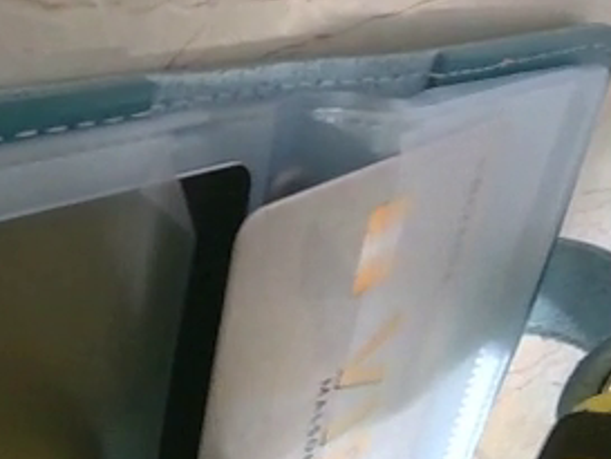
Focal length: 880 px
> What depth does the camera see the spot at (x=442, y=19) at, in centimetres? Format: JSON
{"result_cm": 11.6}
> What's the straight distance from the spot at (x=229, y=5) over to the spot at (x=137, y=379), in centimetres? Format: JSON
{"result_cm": 3.8}
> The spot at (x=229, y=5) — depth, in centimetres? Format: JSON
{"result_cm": 8.4}
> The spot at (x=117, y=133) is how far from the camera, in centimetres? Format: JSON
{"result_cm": 7.5}
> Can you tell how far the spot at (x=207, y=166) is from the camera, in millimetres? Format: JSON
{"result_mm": 83}
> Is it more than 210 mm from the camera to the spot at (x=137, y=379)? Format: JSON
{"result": false}
